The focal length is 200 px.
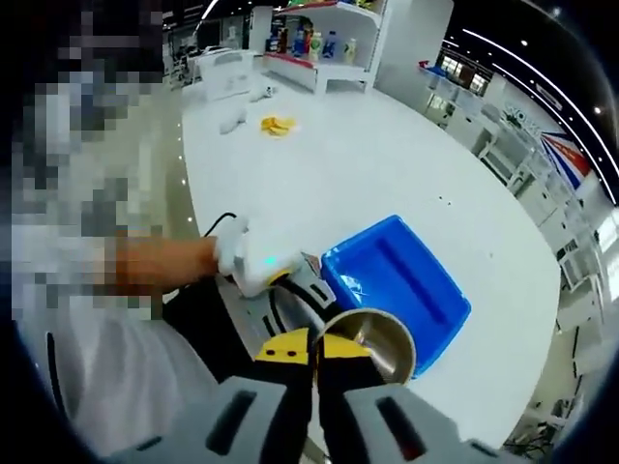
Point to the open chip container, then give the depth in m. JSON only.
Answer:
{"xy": [372, 338], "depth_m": 0.132}

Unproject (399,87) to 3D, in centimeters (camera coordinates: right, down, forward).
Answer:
(104.2, -190.6, 202.9)

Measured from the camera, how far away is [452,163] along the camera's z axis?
647mm

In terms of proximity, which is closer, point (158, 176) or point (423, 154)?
point (423, 154)

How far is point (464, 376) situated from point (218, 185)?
2.253ft

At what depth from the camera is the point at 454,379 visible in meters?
0.25

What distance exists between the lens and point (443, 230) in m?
0.44

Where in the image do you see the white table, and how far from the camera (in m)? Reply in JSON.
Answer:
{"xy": [387, 174], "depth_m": 0.527}

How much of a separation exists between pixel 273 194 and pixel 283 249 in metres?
0.27

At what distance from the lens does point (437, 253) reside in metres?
0.40

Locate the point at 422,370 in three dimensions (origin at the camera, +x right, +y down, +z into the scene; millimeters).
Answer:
(137, 186, 203)

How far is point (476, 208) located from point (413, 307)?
448 millimetres

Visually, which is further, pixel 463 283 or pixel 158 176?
pixel 158 176

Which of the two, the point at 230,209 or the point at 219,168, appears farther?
the point at 219,168

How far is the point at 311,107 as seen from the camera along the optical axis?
731 millimetres

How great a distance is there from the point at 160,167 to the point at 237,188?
199.9 centimetres

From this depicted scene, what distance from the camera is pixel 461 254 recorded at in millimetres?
408

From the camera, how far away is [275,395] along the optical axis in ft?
0.16

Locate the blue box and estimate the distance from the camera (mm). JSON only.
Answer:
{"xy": [401, 286], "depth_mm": 345}

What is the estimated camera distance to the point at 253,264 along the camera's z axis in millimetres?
173
